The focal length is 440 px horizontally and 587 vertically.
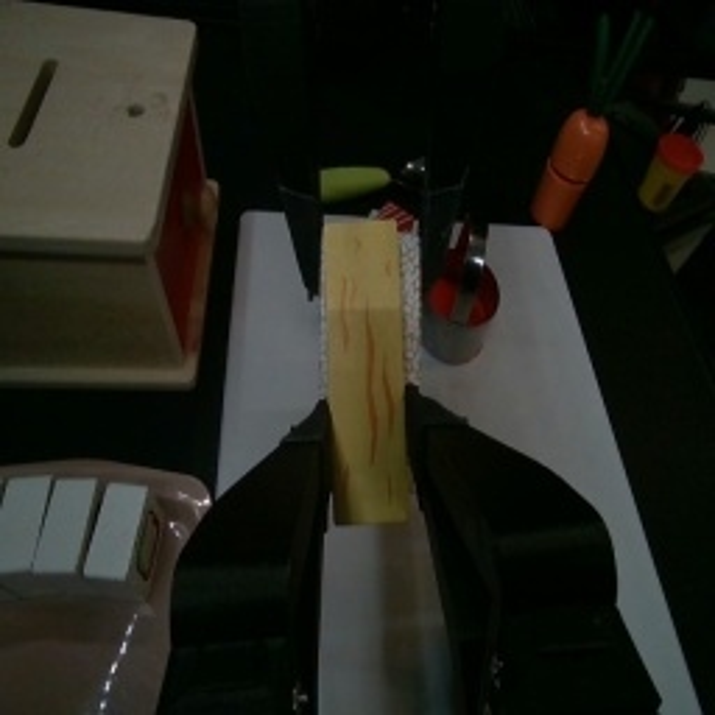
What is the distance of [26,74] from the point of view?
23.5 centimetres

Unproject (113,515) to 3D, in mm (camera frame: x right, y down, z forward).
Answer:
(-123, 58, 217)

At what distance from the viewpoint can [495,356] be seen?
0.330 m

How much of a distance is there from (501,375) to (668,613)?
0.152 metres

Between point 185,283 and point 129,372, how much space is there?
0.185 ft

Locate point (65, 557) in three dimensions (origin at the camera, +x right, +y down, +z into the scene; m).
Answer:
(-0.139, 0.070, 0.205)

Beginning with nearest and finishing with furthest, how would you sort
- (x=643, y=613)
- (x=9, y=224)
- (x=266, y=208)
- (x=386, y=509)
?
(x=386, y=509) → (x=9, y=224) → (x=643, y=613) → (x=266, y=208)

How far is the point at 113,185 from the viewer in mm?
214

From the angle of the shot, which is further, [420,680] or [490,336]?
[490,336]

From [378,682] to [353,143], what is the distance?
0.328m

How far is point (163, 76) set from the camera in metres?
0.248

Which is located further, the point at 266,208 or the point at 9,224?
the point at 266,208

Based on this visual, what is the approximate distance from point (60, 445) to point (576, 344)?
36.7 cm

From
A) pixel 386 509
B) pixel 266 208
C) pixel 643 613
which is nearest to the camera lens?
pixel 386 509

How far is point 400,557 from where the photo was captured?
26.6 centimetres

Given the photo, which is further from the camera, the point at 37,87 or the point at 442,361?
the point at 442,361

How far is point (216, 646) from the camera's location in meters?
0.070

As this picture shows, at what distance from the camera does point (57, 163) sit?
0.214 m

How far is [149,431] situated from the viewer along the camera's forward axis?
0.903 ft

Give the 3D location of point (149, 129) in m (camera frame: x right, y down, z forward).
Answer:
(-0.111, -0.092, 0.231)

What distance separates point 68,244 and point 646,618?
0.361 m

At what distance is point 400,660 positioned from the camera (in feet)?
0.801

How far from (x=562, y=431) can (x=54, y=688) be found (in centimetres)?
32.6
